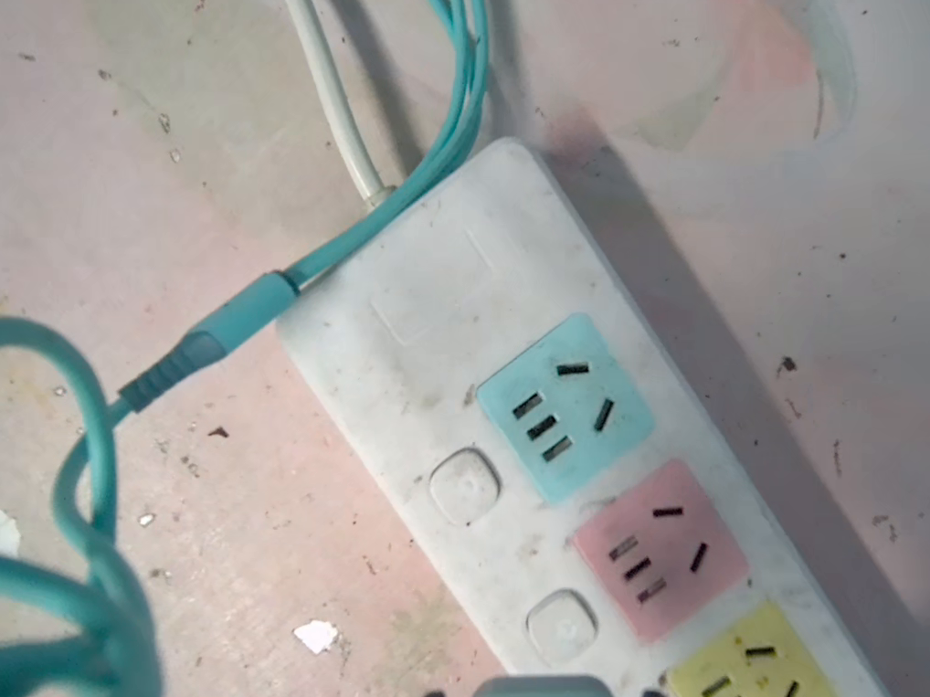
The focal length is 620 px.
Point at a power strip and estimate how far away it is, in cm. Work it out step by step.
Pixel: (487, 367)
Endpoints: (477, 625), (731, 451)
Size in pixels = sqrt((731 - 477)**2 + (625 - 451)**2) = 308 px
True size ~ 7.6 cm
Depth = focal length * true size / size in pixels = 620 * 7.6 / 308 = 15.3 cm
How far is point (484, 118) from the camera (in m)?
0.181
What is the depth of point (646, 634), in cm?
15.5
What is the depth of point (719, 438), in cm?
15.5
